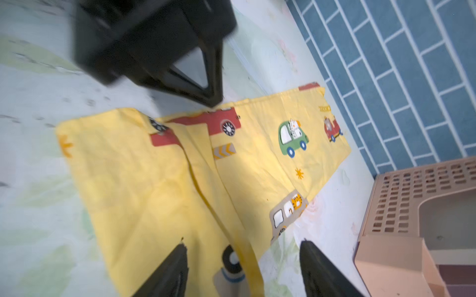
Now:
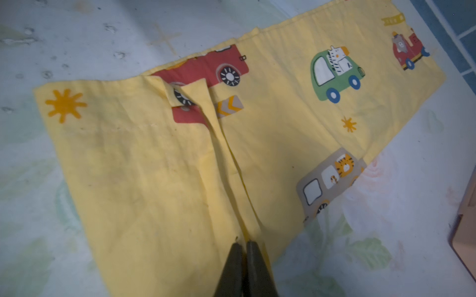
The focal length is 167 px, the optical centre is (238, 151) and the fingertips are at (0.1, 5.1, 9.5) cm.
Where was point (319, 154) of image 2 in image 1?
[282, 192]
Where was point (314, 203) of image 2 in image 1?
[278, 227]
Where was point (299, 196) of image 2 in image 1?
[270, 221]
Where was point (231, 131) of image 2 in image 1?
[228, 169]
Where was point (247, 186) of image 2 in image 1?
[238, 211]
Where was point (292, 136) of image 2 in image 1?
[265, 177]
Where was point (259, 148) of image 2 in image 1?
[245, 183]
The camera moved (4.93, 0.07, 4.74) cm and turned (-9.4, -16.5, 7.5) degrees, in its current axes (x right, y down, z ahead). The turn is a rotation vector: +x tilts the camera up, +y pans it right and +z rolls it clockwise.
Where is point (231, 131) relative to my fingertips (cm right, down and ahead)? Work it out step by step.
In image 1: (228, 169)
Lens distortion: small
With the camera's turn undone = (228, 169) rotated by (9.4, 16.5, -7.5) degrees = (277, 139)
Shift in x = 277 - 231 = 46 px
Pixels from centre = 277 - 238 = 39 px
Depth = (focal length × move right - pixels from centre × move ahead) / shift = (167 × 4.93 - 39 × 4.74) / 46 = (823.31 - 184.86) / 46 = 638.45 / 46 = 13.9 cm
Right of the camera = (x - centre x) × depth / focal length = (231 - 238) × 13.9 / 167 = -0.6 cm
Down from the camera = (y - centre y) × depth / focal length = (131 - 151) × 13.9 / 167 = -1.7 cm
From the fingertips = (right, down, depth) - fingertips = (-0.6, -1.7, 13.9) - (0.1, 5.1, 9.5) = (-0.7, -6.8, 4.4) cm
Between the fingers? no
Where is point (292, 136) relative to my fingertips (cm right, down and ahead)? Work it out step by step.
In image 1: (265, 177)
Lens distortion: small
With the camera's turn undone = (265, 177) rotated by (9.4, 16.5, -7.5) degrees = (319, 143)
Shift in x = 319 - 292 = 27 px
Pixels from centre = 319 - 238 = 81 px
Depth = (focal length × move right - pixels from centre × move ahead) / shift = (167 × 4.93 - 81 × 4.74) / 27 = (823.31 - 383.94) / 27 = 439.37 / 27 = 16.3 cm
Right of the camera = (x - centre x) × depth / focal length = (292 - 238) × 16.3 / 167 = 5.3 cm
Down from the camera = (y - centre y) × depth / focal length = (136 - 151) × 16.3 / 167 = -1.5 cm
From the fingertips = (right, down, depth) - fingertips = (5.3, -1.5, 16.3) - (0.1, 5.1, 9.5) = (5.2, -6.6, 6.8) cm
Between the fingers? no
